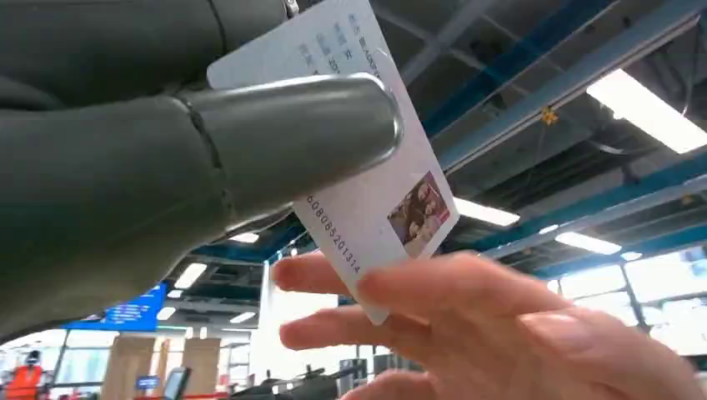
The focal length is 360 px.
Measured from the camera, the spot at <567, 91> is 206.6 cm away.
